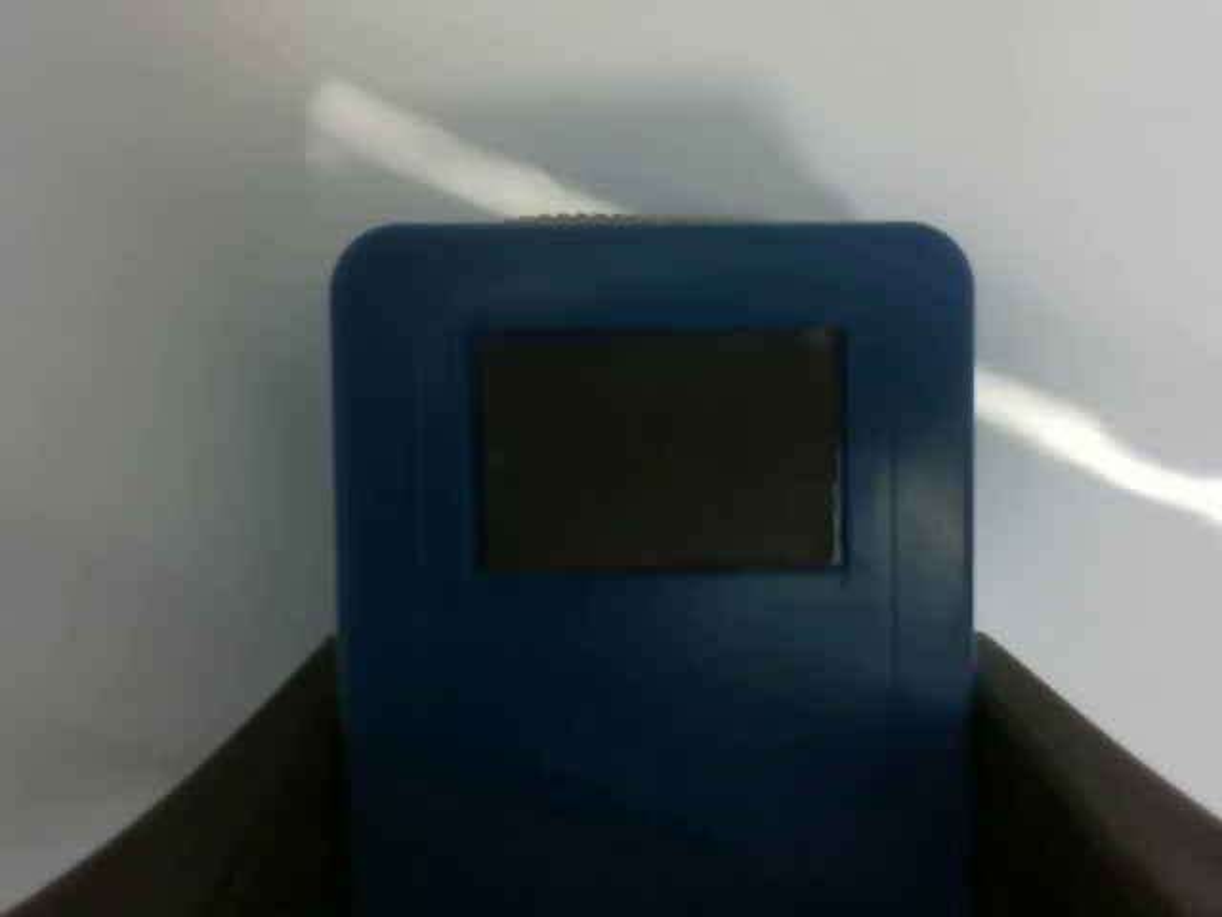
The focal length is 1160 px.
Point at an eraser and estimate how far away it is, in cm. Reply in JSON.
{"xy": [652, 574], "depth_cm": 9.4}
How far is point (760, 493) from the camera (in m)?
0.094
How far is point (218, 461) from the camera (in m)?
0.145
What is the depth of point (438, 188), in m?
0.146
